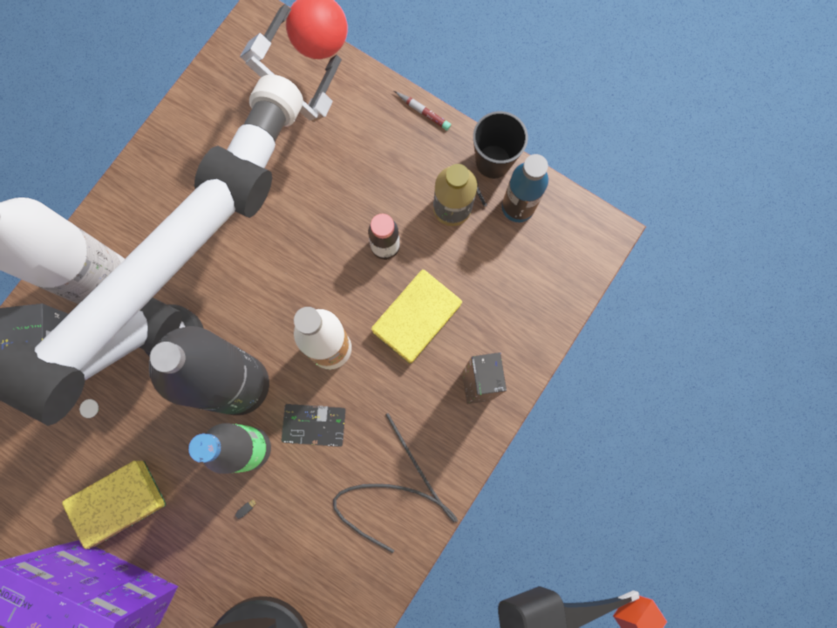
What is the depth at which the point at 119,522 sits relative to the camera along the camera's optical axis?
968mm

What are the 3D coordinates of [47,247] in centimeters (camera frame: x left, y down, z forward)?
(41.8, -7.5, 82.8)

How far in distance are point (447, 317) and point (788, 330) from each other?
105.9 cm

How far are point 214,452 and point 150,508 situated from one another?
9.71 inches

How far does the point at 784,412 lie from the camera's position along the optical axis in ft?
5.470

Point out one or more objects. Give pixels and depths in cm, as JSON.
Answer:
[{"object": "bottle", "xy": [384, 236], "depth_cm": 98.0}]

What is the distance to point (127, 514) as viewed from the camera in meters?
0.970

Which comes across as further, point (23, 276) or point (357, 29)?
point (357, 29)

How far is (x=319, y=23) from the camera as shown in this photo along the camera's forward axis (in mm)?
961

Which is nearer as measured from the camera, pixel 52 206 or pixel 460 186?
pixel 460 186

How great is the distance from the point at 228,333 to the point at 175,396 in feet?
0.887

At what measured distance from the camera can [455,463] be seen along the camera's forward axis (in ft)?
3.349

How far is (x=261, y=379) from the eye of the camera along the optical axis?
982mm

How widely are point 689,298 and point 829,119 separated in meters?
0.585

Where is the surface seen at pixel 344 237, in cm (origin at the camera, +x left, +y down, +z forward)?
(10.8, -11.2, 107.9)

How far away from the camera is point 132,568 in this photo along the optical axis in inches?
38.50

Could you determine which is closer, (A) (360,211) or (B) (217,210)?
(B) (217,210)

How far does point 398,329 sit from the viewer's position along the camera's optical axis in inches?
40.29
